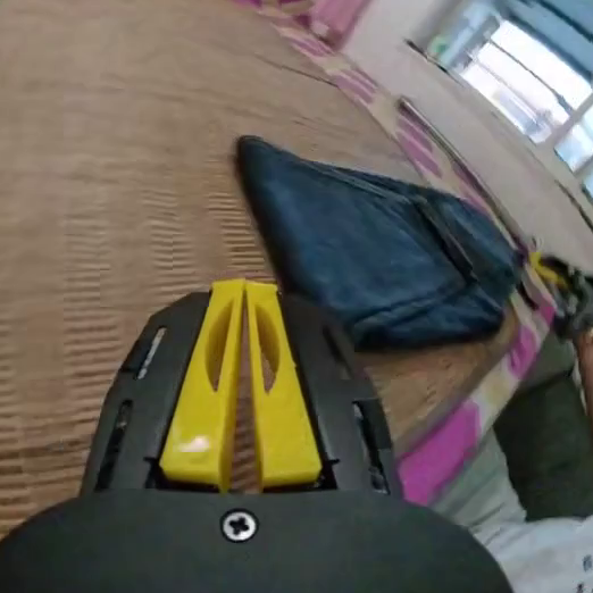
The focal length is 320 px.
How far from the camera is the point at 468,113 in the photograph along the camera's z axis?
1388 mm

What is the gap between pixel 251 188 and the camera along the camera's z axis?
366 millimetres

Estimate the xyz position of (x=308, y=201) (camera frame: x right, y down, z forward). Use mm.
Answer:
(16, -114, 380)

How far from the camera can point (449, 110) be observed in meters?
1.457

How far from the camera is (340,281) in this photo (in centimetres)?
33.3

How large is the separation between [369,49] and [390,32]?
7.20 inches

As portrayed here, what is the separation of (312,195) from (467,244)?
1.244ft

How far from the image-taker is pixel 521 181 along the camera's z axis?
126.9 centimetres

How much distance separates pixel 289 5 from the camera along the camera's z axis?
177.7 cm

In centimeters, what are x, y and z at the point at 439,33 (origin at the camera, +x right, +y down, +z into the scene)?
(93.5, -156.1, 146.0)

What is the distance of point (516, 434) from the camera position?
1297mm

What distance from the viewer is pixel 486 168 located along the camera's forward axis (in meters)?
1.377

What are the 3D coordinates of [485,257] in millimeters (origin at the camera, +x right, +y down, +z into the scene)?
(397, -76, 610)

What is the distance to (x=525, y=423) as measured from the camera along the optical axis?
49.85 inches
